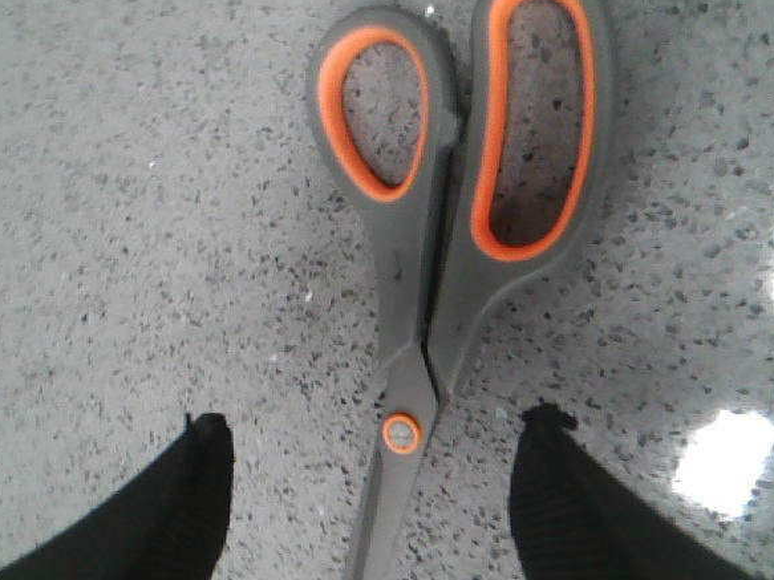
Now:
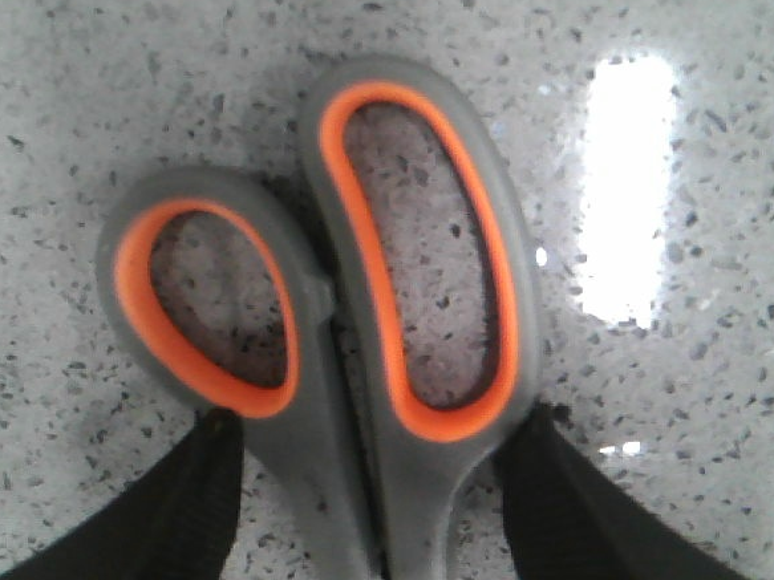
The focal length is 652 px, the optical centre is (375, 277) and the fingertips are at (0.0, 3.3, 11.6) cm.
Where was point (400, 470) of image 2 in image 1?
[458, 269]
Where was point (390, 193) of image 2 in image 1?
[519, 62]
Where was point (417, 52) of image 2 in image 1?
out of view
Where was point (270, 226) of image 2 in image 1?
[431, 63]
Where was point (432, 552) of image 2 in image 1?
[460, 337]
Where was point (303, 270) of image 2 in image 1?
[443, 103]
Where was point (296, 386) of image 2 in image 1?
[408, 187]
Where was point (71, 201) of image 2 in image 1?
[301, 11]
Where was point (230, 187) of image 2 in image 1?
[412, 27]
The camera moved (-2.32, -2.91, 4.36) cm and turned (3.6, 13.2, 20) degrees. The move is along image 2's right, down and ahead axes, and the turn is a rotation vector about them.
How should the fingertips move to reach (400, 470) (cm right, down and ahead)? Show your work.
In image 1: (458, 269)
Lens distortion: small
With the camera's turn undone = (458, 269) rotated by (-3.6, -13.2, -20) degrees = (309, 307)
Parallax in y = 307 - 470 = -163 px
Pixels from centre = 307 - 277 = 30 px
Depth = (focal length * move down - pixels from centre * move ahead) / parallax = (652 * (-2.91) - 30 * 4.36) / (-163) = (-1897.32 - 130.8) / (-163) = -2028.12 / (-163) = 12.4 cm
Right of the camera = (x - centre x) * depth / focal length = (400 - 375) * 12.4 / 652 = 0.5 cm
Down from the camera = (y - centre y) * depth / focal length = (470 - 277) * 12.4 / 652 = 3.7 cm
From the fingertips = (right, down, depth) - fingertips = (0.5, 3.7, 12.4) - (0.0, 3.3, 11.6) = (0.5, 0.4, 0.8) cm
Would closing now pinch that exact spot? maybe
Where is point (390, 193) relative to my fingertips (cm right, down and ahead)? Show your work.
In image 1: (519, 62)
Lens distortion: small
With the camera's turn undone = (519, 62) rotated by (-3.6, -13.2, -20) degrees = (296, 99)
Parallax in x = 296 - 390 = -94 px
Pixels from centre = 296 - 375 = -79 px
Depth = (focal length * move right - pixels from centre * move ahead) / parallax = (652 * (-2.32) - (-79) * 4.36) / (-94) = (-1512.64 - (-344.44)) / (-94) = -1168.2 / (-94) = 12.4 cm
Right of the camera = (x - centre x) * depth / focal length = (390 - 375) * 12.4 / 652 = 0.3 cm
Down from the camera = (y - centre y) * depth / focal length = (193 - 277) * 12.4 / 652 = -1.6 cm
From the fingertips = (right, down, depth) - fingertips = (0.3, -1.6, 12.4) - (0.0, 3.3, 11.6) = (0.3, -4.9, 0.8) cm
Would closing now pinch that exact spot? no
